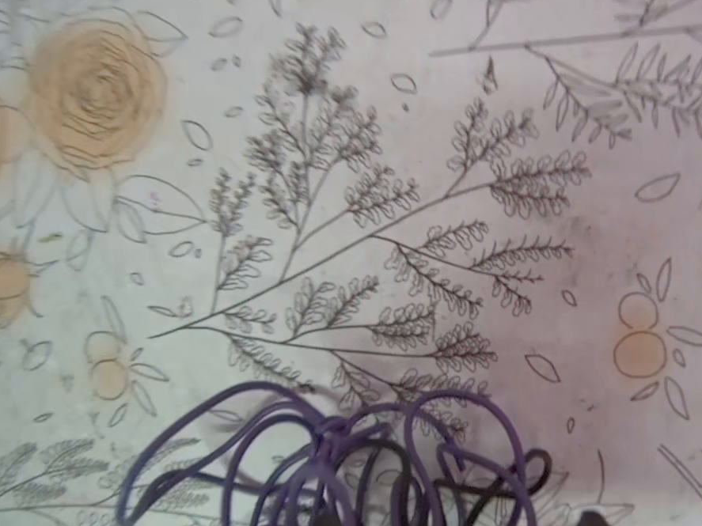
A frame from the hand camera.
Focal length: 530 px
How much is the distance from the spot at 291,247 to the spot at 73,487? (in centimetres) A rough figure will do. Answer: The estimated distance from the spot at 73,487 to the spot at 291,247 is 8 cm.
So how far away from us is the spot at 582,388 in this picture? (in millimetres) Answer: The camera is separated from the spot at 582,388 by 125 mm.
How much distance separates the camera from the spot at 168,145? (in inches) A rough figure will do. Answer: Along the camera's viewing axis, the spot at 168,145 is 6 in out.
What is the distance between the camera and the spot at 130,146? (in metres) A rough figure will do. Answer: The spot at 130,146 has a depth from the camera of 0.16 m.
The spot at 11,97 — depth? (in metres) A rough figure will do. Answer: The distance from the camera to the spot at 11,97 is 0.17 m.
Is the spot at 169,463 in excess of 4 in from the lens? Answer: yep
